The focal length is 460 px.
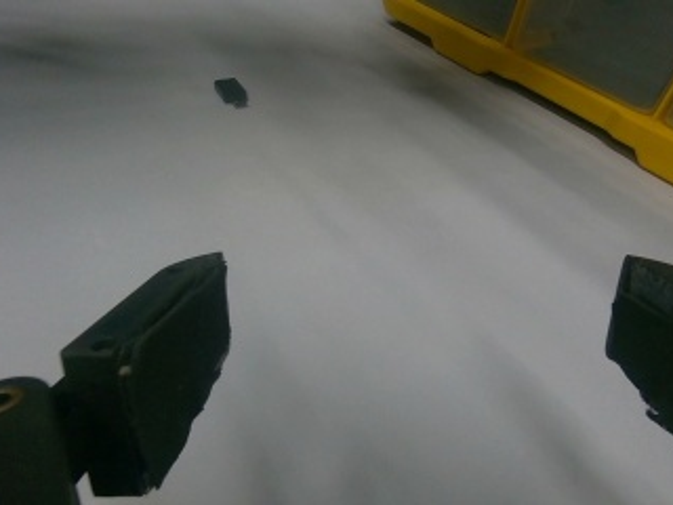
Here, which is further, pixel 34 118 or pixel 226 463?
pixel 34 118

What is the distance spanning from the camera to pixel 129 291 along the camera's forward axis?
0.177 m

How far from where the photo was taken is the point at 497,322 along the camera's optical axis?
0.179 meters

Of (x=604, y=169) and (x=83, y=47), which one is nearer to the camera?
(x=604, y=169)

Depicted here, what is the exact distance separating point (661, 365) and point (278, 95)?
268 millimetres

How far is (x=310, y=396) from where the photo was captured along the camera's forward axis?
0.152 meters

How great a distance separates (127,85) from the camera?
0.289 meters

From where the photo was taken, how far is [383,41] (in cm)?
38.4

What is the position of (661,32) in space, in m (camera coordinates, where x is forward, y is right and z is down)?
(0.248, 0.188, -0.127)

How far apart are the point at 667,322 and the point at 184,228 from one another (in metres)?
0.180

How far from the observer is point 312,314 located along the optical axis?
176mm

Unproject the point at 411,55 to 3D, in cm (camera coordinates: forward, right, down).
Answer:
(36.6, 6.1, -15.9)

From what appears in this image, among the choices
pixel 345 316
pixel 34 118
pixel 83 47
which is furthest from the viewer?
pixel 83 47

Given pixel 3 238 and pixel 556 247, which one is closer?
pixel 3 238

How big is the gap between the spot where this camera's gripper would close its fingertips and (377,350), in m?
0.061

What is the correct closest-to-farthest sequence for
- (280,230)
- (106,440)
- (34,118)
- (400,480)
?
(106,440), (400,480), (280,230), (34,118)

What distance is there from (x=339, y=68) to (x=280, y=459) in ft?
0.918

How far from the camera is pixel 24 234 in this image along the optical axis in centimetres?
19.5

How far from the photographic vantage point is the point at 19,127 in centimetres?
24.8

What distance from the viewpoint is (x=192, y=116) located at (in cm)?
26.9

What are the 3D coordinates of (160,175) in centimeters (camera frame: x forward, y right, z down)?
(22.9, -8.5, -3.7)

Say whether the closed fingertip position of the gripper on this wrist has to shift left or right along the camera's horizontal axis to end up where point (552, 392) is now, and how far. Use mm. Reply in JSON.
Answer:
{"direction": "right", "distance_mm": 60}

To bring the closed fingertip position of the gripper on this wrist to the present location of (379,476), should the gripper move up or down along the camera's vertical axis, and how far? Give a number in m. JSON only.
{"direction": "down", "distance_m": 0.058}

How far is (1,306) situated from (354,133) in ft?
0.617

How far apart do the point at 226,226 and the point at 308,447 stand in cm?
10.6

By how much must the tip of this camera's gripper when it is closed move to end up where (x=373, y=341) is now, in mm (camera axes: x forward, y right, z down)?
(58, -4, 25)

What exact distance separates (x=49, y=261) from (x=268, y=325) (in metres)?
0.090
